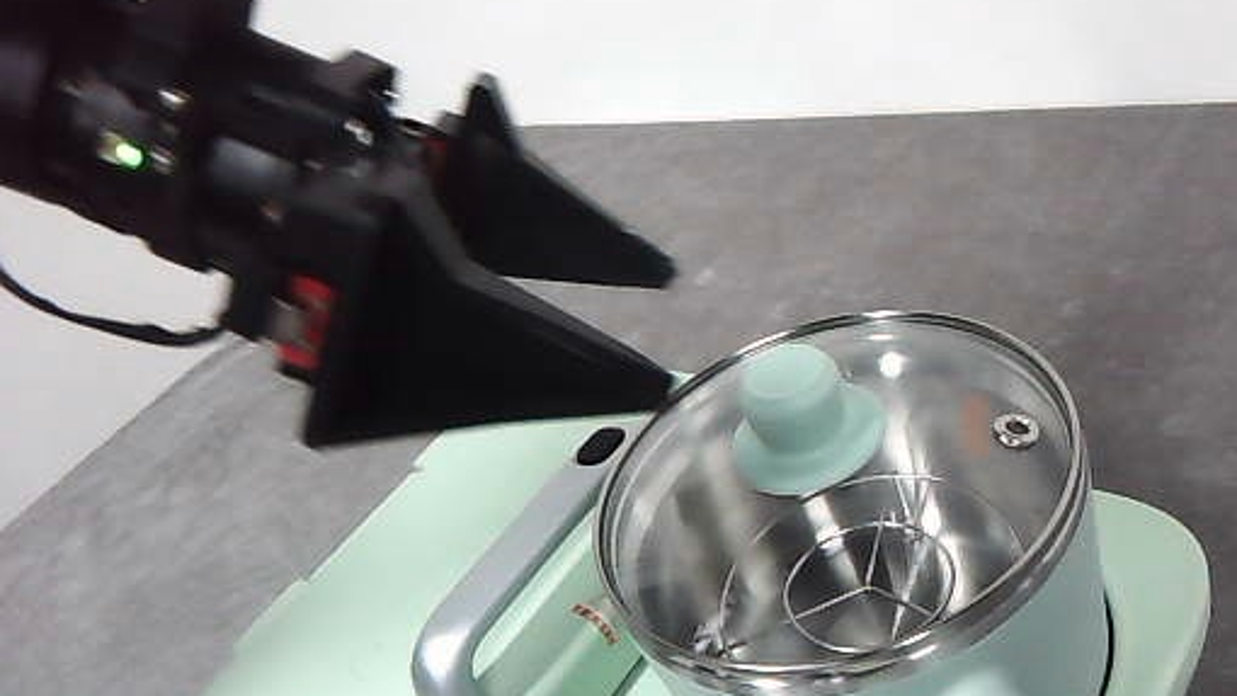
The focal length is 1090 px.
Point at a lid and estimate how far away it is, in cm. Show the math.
Position in the image: (854, 493)
Edges: (613, 594), (1073, 407)
Span in pixels = sqrt((1073 - 613)^2 + (594 - 407)^2) = 497 px
Real span ≈ 15.3 cm
Distance = focal length * real span / span in pixels = 1090 * 15.3 / 497 = 33.6 cm
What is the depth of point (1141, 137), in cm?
67.8
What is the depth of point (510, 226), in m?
0.342
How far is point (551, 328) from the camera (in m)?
0.268
